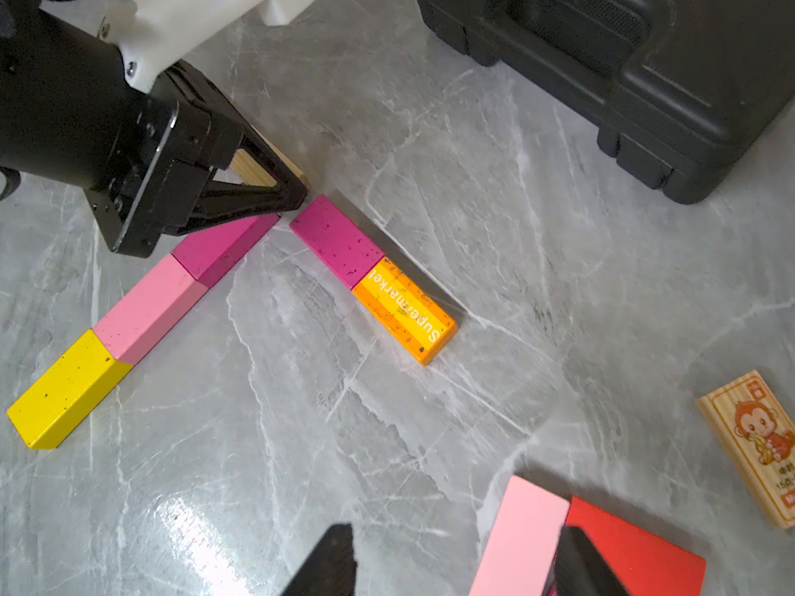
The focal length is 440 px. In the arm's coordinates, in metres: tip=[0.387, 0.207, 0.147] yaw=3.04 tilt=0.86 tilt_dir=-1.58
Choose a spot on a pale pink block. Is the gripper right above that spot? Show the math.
Pale pink block: at (515, 557)
Where the gripper would land: (484, 518)
Offset right in the picture ≈ 0.014 m
Offset up in the picture ≈ -0.014 m
Picture right, in the arm's axes = (cos(yaw), sin(yaw)) = (cos(3.04), sin(3.04)) = (-0.995, 0.101)
Picture up, in the arm's axes = (-sin(yaw), cos(yaw)) = (-0.101, -0.995)
Move = offset right × picture right + offset up × picture up = 0.014 × (-0.995, 0.101) + (-0.014) × (-0.101, -0.995) = (-0.013, 0.015) m
New position = tip + move = (0.387, 0.207) + (-0.013, 0.015) = (0.374, 0.222) m
Length of the move = √((-0.013)² + 0.015²) = 0.01985 m
Lined up (within 0.02 m)? 0.01985 < 0.02, so yes
